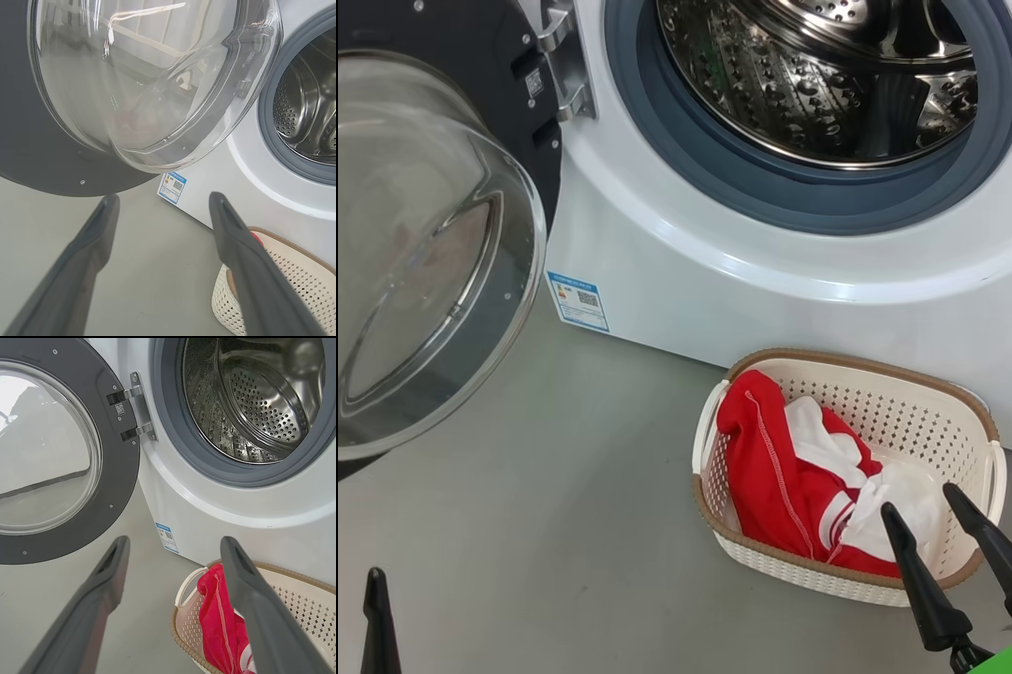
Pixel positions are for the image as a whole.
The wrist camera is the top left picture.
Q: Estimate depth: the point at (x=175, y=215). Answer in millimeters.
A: Estimated at 753 mm.
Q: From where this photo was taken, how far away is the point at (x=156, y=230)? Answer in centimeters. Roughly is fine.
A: The point at (x=156, y=230) sits about 68 cm away.
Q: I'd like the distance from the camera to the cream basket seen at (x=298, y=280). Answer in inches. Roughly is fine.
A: 24 in.
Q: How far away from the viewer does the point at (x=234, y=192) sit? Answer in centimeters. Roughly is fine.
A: That's 61 cm.
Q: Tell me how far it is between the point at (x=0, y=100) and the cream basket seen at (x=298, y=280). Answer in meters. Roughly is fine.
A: It's about 0.75 m.
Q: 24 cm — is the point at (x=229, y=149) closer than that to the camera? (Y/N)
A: N
